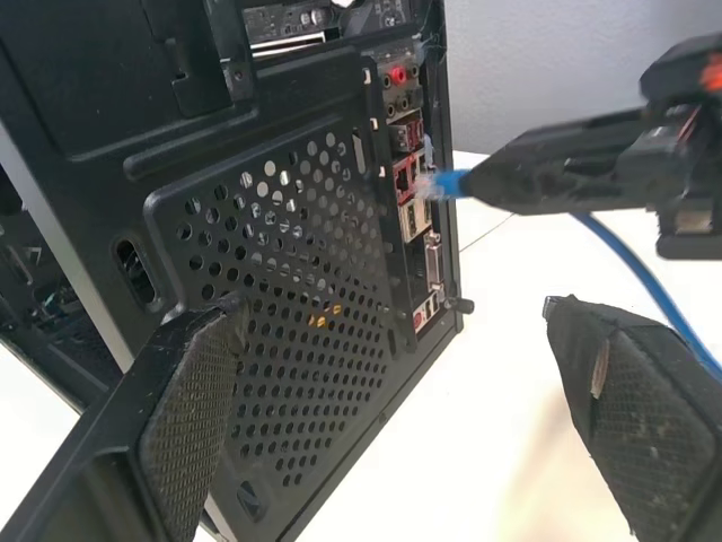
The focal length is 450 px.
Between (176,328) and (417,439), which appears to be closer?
(176,328)

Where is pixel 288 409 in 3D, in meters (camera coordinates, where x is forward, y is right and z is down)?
(0.179, -0.029, 0.054)

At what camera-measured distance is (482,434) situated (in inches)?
9.24

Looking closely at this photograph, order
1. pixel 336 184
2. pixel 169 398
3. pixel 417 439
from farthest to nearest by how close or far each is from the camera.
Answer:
pixel 417 439 → pixel 336 184 → pixel 169 398

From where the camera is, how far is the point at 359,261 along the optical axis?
19.6 centimetres

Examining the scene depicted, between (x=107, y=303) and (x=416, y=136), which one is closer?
(x=107, y=303)

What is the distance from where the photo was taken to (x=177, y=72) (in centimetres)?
11.8

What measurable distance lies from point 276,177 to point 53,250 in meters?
0.07

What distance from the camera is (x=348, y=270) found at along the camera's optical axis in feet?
0.63

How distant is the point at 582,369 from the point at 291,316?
11.2cm

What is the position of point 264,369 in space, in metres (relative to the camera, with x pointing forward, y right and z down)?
(0.167, -0.036, 0.036)

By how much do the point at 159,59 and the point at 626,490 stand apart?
137mm

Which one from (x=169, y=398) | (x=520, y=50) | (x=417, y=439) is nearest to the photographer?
(x=169, y=398)

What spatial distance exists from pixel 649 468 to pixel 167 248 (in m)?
0.12

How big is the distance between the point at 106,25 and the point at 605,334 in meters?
0.12

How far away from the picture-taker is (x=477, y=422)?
0.792ft

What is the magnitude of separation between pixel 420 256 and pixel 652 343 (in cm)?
17.5

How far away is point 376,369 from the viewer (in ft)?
0.75

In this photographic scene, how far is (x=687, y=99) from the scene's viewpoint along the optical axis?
0.12 meters

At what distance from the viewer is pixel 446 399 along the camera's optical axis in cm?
25.9

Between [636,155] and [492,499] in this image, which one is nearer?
[636,155]

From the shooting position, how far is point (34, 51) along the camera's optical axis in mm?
94

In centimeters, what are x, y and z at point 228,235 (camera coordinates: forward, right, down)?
(14.1, -4.2, -1.2)
